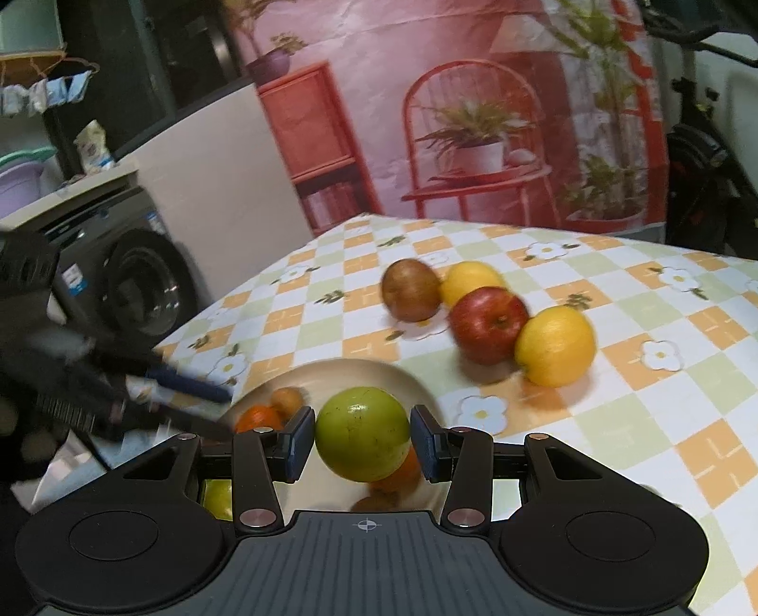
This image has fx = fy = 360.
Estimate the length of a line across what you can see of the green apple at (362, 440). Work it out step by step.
Actual size ≈ 4.1 cm
Edges: (358, 386), (366, 483)
Apparent size = √((366 − 358)² + (483 − 386)²) = 97 px
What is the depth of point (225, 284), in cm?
143.1
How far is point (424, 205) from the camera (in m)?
0.949
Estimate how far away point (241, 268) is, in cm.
139.2
